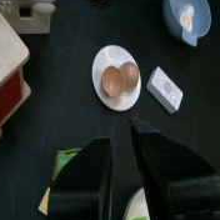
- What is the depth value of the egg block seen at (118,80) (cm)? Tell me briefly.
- Around 38.6 cm.
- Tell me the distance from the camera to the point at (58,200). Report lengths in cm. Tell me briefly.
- Roughly 7.2 cm.
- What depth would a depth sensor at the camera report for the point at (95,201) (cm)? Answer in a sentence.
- It's roughly 7.1 cm from the lens.
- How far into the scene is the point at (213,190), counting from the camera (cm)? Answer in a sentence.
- That's 7.0 cm.
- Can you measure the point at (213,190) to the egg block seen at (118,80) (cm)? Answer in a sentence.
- I get 32.3 cm.
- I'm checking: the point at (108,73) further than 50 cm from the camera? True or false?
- false
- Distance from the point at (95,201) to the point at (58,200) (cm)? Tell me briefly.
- approx 1.4 cm
